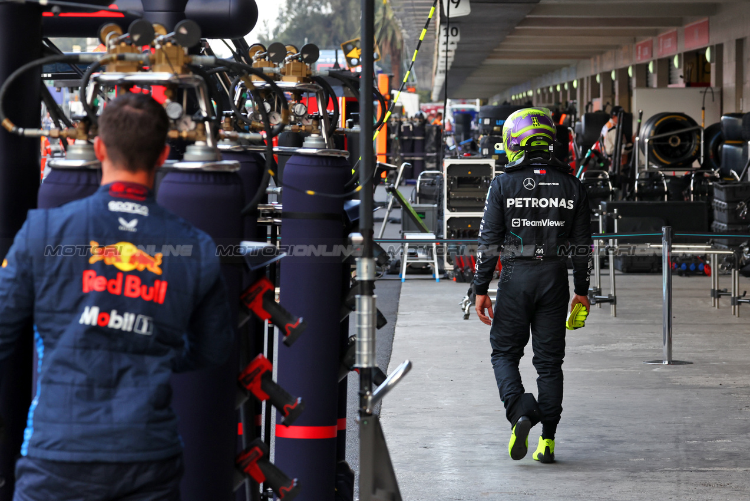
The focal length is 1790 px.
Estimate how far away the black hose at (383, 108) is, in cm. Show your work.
Edge pixels: (375, 88), (377, 128)
Actual size ≈ 18.6 cm
Apparent size = sqrt((377 - 375)^2 + (128 - 88)^2) = 40 px
Distance = focal length * actual size / apparent size = 1790 * 18.6 / 40 = 832.4 cm
